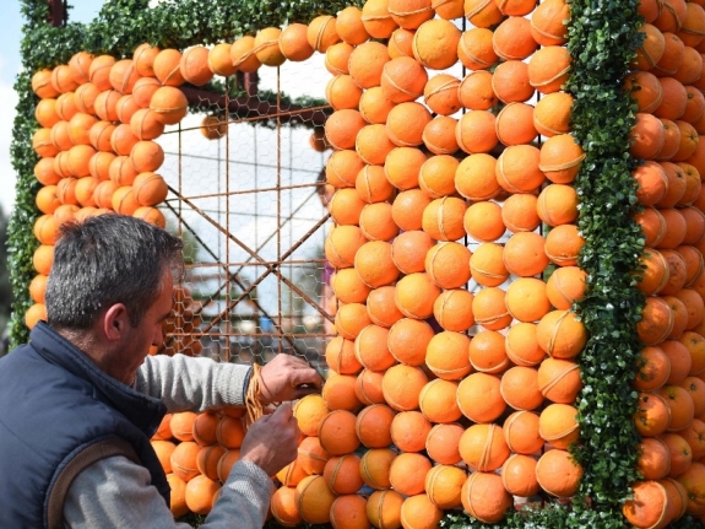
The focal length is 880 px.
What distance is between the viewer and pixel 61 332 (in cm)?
212

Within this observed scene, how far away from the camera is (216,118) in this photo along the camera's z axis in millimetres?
5885

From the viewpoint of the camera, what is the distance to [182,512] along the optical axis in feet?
15.7

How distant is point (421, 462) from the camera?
3994 mm

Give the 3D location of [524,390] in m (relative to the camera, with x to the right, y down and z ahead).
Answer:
(0.72, 0.53, 3.68)

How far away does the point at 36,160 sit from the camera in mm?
5860

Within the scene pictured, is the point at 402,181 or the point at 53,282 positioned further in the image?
the point at 402,181

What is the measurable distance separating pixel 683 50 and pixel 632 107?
1.67ft

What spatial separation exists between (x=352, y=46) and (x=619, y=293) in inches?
72.7

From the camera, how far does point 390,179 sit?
4121mm

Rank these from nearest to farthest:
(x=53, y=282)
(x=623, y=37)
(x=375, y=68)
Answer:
(x=53, y=282)
(x=623, y=37)
(x=375, y=68)

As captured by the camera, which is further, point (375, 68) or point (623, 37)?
point (375, 68)

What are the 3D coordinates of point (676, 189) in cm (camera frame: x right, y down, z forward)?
(136, -31, 373)

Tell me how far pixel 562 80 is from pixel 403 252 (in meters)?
1.02

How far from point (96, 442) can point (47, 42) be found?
452cm

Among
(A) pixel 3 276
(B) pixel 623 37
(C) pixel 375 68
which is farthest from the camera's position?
(A) pixel 3 276

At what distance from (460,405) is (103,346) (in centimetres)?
208

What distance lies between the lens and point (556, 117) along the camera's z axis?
12.1 feet

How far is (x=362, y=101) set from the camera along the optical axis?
14.0 feet

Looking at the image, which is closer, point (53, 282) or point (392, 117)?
point (53, 282)

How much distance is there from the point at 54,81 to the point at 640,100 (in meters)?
3.74

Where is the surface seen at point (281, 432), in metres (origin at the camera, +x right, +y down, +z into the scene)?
(-0.21, 0.49, 2.57)

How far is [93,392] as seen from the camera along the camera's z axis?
6.70 ft
